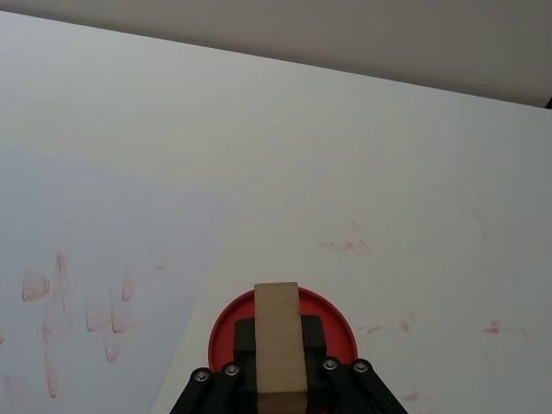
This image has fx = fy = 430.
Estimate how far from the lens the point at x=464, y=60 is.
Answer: 368 millimetres
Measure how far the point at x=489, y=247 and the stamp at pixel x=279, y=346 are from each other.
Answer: 167 millimetres
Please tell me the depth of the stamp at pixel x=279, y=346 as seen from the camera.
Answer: 149 millimetres
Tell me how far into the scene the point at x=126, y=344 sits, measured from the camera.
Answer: 193 millimetres
